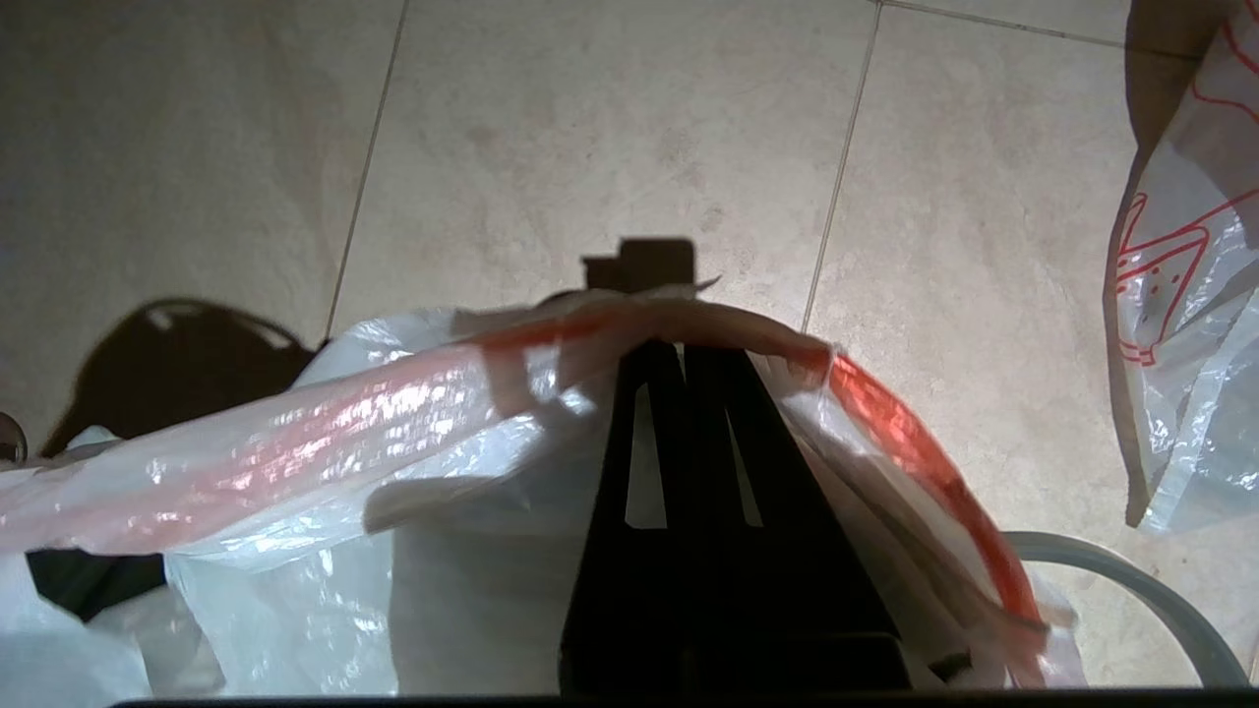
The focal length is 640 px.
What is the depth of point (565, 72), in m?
0.410
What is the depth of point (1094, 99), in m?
0.385
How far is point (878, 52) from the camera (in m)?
0.393
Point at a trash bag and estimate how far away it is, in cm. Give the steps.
Position in the image: (1186, 259)
Edges: (1184, 96), (1184, 528)
Span in pixels = 528 - 96 = 432 px
Physical span ≈ 24.6 cm
Distance from the camera = focal length × physical span / span in pixels = 640 × 24.6 / 432 = 36.4 cm
